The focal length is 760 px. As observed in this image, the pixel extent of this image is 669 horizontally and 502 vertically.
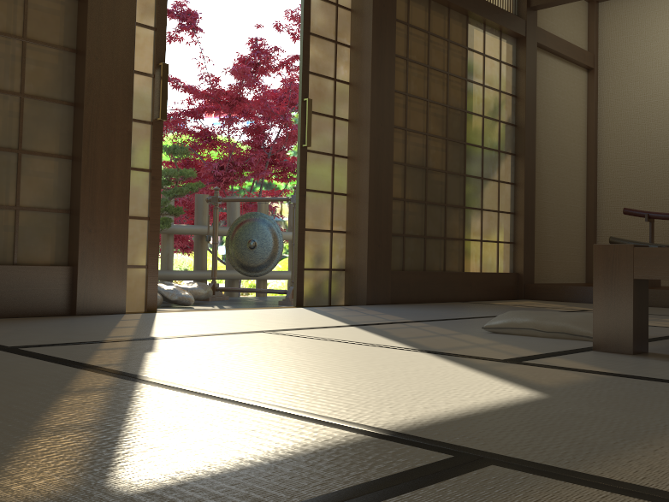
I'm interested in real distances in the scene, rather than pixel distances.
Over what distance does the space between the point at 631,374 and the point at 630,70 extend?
6040 millimetres

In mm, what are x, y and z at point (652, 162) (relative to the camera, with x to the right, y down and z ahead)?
(2944, -828, 7159)

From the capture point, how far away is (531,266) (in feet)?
21.4

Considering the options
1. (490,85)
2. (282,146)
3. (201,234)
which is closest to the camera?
(490,85)

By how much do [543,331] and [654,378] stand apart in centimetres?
102

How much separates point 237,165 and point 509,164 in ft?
10.9

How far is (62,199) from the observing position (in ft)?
11.2

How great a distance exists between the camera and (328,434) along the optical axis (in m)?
1.19

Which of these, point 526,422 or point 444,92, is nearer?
point 526,422

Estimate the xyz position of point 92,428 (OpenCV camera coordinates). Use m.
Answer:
(-0.38, 0.28, 1.17)

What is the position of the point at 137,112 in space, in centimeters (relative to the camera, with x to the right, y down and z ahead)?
(-101, -71, 384)

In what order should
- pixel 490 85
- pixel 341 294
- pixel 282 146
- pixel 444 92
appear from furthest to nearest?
pixel 282 146
pixel 490 85
pixel 444 92
pixel 341 294

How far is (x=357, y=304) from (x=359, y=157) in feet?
3.15

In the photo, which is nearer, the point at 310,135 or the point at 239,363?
the point at 239,363

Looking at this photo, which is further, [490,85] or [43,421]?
[490,85]

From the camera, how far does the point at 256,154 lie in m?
8.65

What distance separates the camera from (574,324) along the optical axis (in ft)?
9.60

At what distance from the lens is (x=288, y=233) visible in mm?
8139

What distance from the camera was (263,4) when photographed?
11627 millimetres

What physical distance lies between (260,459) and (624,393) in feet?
3.21

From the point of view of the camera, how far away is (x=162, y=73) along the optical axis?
389 centimetres

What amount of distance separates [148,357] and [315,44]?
3256 mm

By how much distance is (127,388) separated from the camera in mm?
1537
